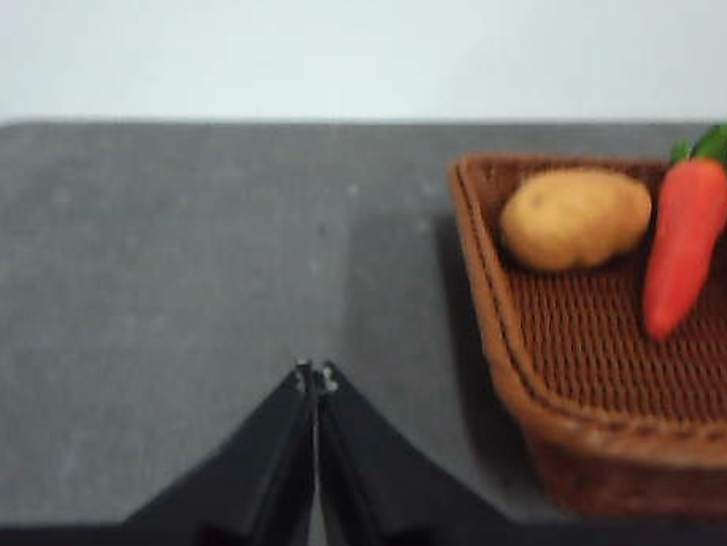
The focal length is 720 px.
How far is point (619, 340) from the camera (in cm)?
38.1
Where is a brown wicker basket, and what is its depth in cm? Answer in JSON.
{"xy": [689, 426], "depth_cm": 23.9}
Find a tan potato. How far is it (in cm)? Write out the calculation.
Location: (569, 216)
Edge pixels: (500, 226), (650, 210)
Size in pixels = √((650 − 500)² + (226 − 210)²) = 151 px
Actual size ≈ 8.7 cm
Distance = focal length × actual size ÷ size in pixels = 720 × 8.7 ÷ 151 = 41.5 cm
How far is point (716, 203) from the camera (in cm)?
41.5
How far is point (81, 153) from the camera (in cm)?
64.4
